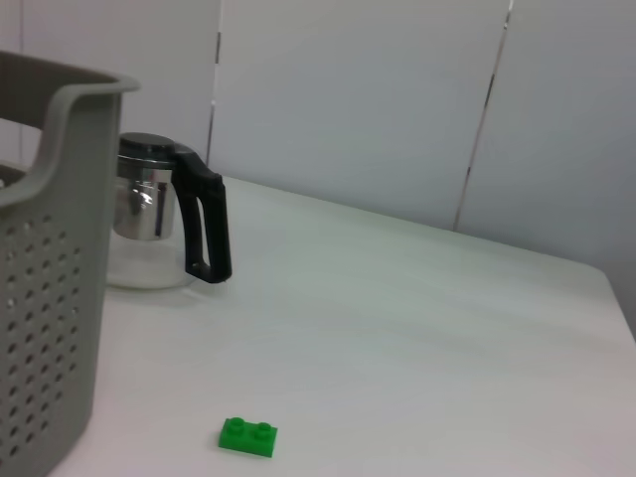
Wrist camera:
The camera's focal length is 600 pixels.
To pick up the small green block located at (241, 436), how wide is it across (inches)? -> 0.6
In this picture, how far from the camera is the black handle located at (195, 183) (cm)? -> 48.0
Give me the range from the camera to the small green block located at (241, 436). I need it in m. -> 0.348
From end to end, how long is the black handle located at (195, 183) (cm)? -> 10.9
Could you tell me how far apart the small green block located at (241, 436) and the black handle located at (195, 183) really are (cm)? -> 21.2
